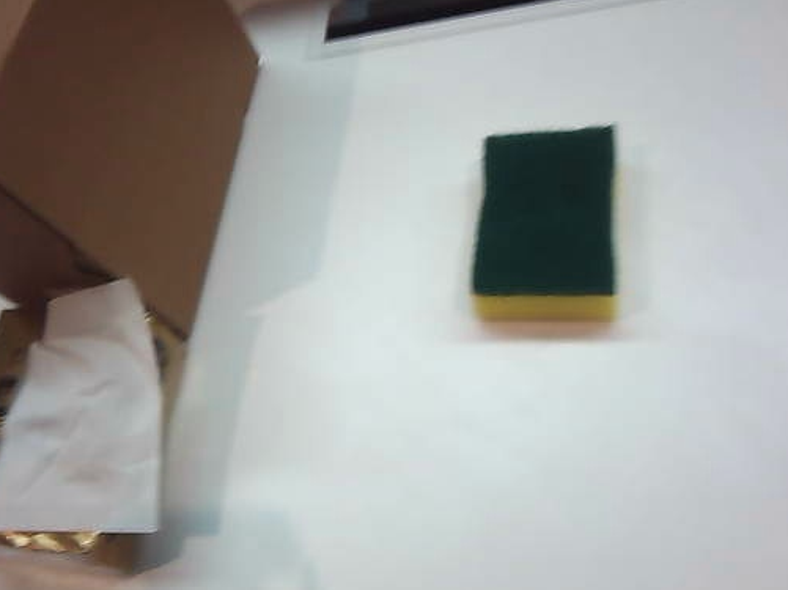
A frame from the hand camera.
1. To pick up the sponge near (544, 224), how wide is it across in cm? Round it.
About 7 cm
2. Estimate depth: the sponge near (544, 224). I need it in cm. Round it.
About 37 cm
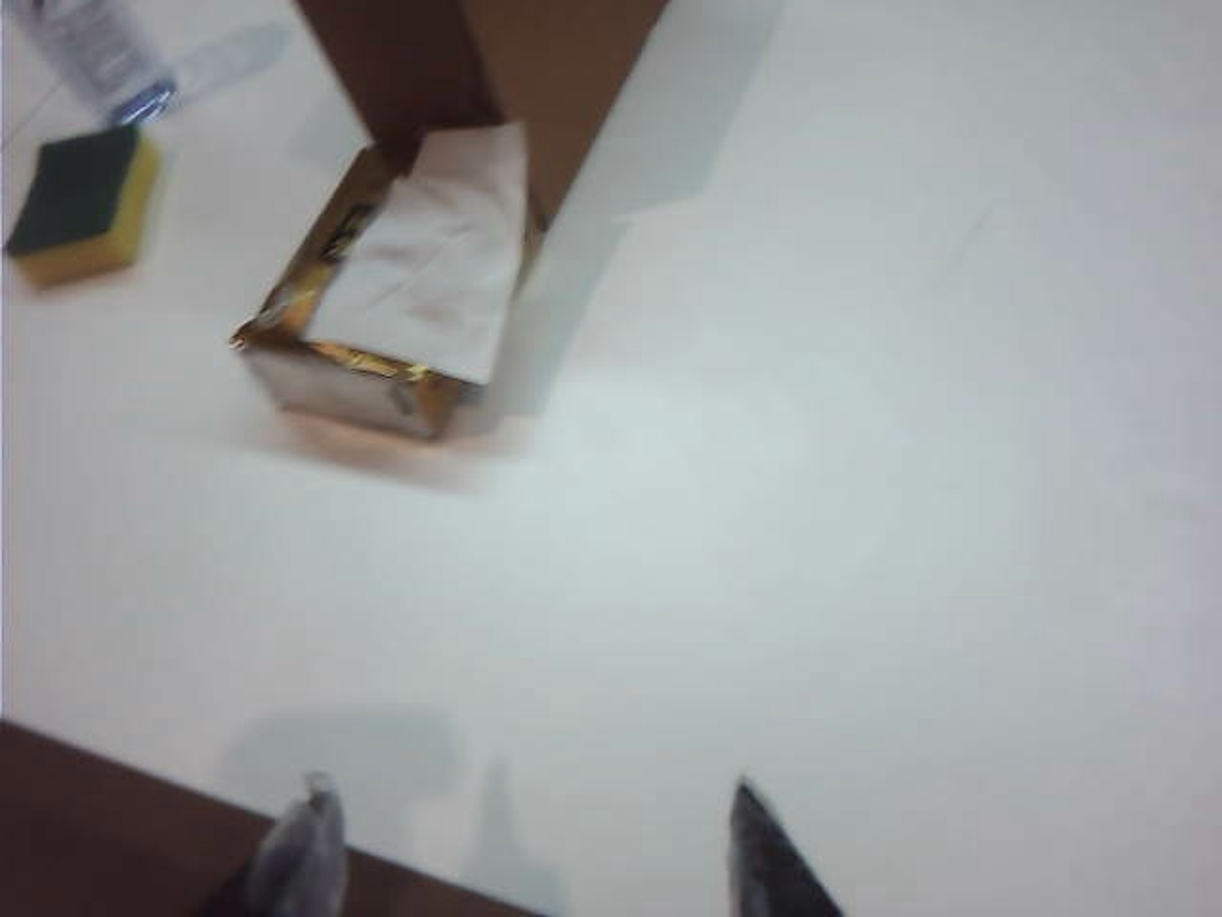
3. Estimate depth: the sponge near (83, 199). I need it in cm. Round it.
About 54 cm
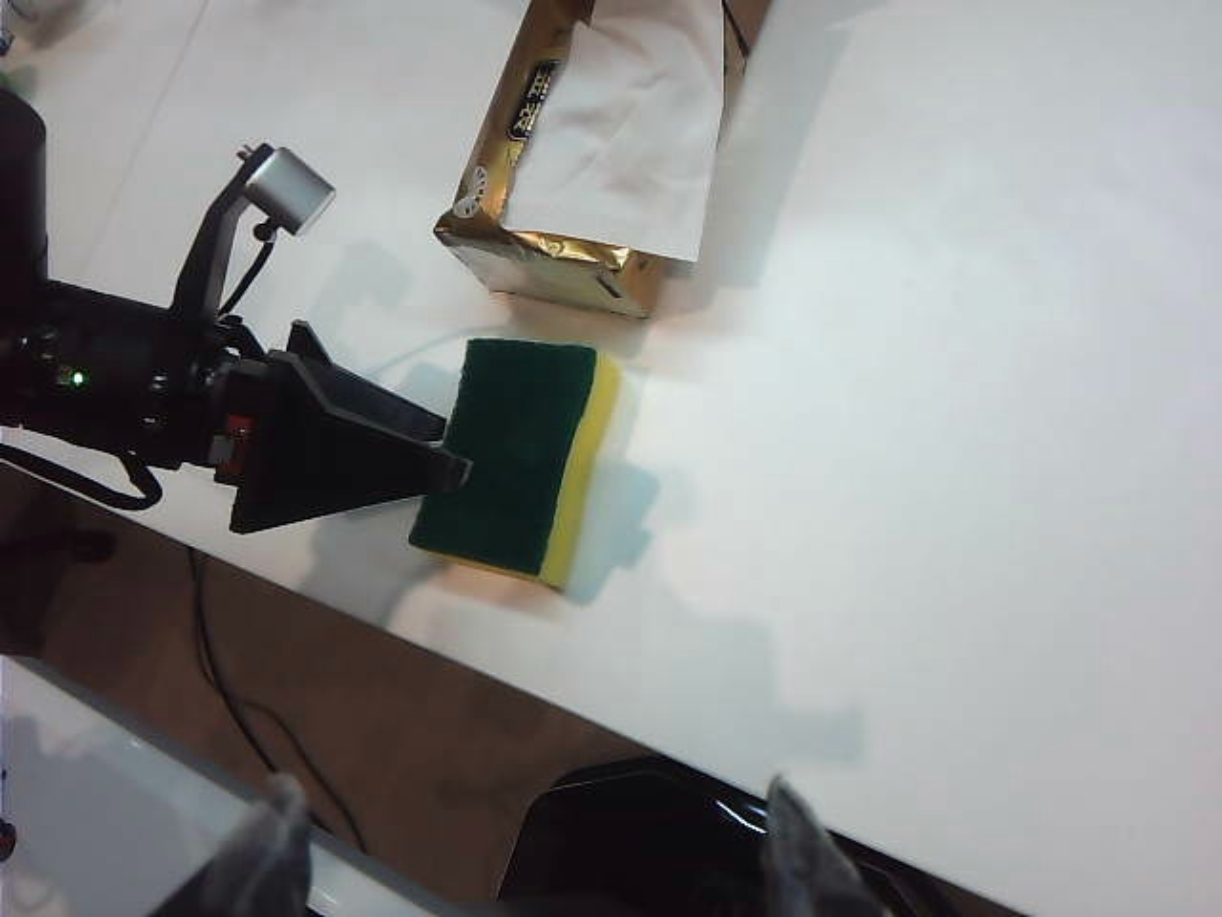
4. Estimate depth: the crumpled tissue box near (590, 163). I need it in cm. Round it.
About 37 cm
